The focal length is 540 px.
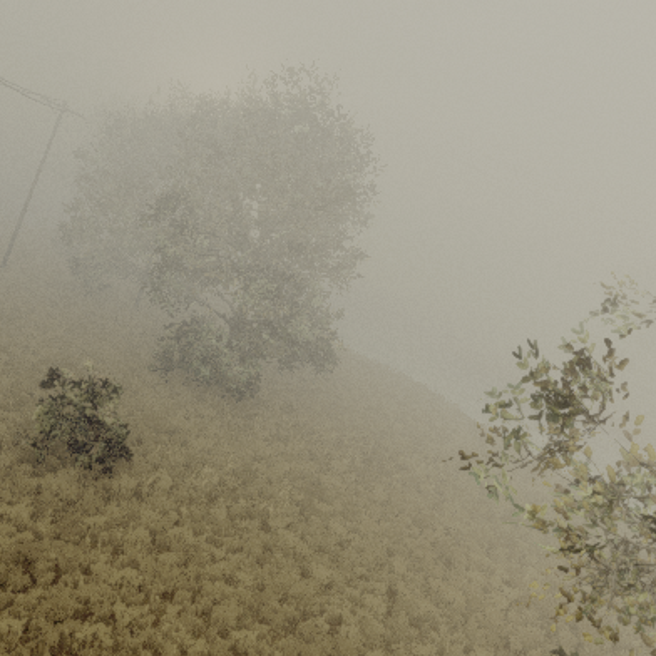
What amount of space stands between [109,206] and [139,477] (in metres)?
20.2

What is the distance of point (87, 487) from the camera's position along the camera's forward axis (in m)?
13.9

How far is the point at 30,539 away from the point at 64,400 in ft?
13.6

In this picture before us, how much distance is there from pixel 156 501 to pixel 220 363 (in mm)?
10017

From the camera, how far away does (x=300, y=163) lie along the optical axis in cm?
2420

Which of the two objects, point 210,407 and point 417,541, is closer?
point 417,541

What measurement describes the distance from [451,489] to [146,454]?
12325 millimetres

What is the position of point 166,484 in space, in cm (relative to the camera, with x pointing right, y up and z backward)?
(-472, -454, -1519)

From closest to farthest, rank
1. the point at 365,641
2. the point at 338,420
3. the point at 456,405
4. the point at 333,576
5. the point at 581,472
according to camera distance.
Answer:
the point at 581,472
the point at 365,641
the point at 333,576
the point at 338,420
the point at 456,405

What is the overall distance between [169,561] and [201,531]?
1.88m

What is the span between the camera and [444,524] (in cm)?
1971

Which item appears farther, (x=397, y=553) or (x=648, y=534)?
(x=397, y=553)

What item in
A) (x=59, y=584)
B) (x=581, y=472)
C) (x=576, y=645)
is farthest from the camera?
(x=576, y=645)

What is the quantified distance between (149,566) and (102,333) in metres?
19.1

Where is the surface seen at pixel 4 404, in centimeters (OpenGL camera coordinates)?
(-1075, -253, -1682)

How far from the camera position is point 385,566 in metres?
14.6

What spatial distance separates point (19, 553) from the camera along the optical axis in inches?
430

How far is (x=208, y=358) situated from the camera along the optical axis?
942 inches

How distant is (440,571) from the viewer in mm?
15903

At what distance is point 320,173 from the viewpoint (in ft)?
79.4

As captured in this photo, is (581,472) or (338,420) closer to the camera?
(581,472)
